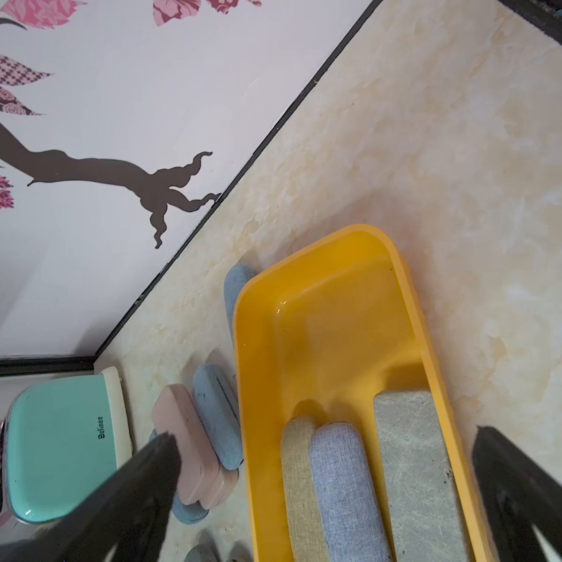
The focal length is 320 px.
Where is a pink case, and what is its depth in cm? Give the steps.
Pixel: (173, 414)
Endpoints: (166, 386), (205, 496)
Apparent size = √((205 - 166)² + (496 - 386)²) = 117 px
Actual size ≈ 17.3 cm
Distance from the camera = focal length · actual size / apparent size = 320 · 17.3 / 117 = 47.3 cm
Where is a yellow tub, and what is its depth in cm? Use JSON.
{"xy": [333, 342], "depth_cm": 41.3}
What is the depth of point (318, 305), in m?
0.437
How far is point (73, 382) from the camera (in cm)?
67.5
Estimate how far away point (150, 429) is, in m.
0.650
